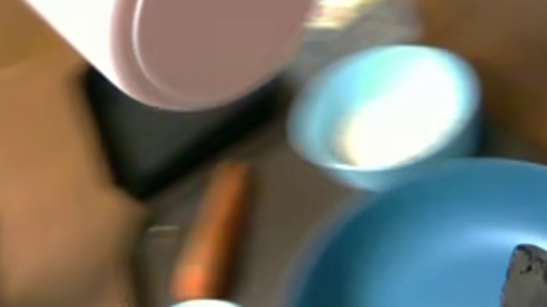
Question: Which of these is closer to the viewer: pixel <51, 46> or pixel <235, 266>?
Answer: pixel <235, 266>

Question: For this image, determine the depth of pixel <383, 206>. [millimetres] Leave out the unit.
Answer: 373

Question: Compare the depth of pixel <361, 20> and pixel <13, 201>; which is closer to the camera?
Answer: pixel <361, 20>

